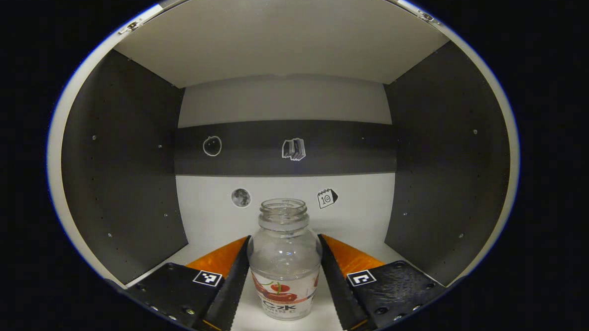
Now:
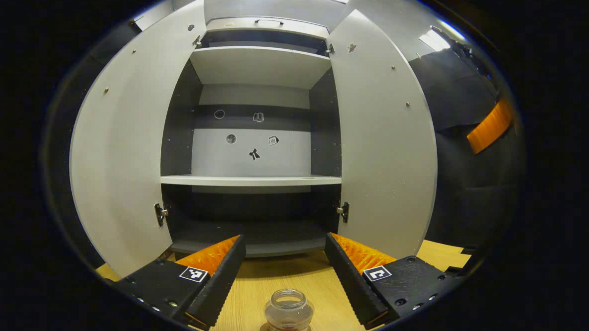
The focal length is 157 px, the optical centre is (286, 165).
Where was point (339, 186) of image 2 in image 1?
hidden
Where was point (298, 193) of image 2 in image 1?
hidden
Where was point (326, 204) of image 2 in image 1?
hidden
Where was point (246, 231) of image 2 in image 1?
hidden
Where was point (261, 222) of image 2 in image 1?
hidden
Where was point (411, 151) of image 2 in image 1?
out of view
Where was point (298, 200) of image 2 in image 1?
hidden
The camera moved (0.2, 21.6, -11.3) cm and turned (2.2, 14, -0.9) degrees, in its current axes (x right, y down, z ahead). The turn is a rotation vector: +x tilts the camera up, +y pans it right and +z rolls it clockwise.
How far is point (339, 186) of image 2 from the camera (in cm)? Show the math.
Same point in image 1: hidden, so can't triangulate
Depth by eye: about 39.4 cm
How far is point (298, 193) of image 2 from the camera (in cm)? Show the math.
Same point in image 1: hidden, so can't triangulate
Depth by eye: about 59.2 cm
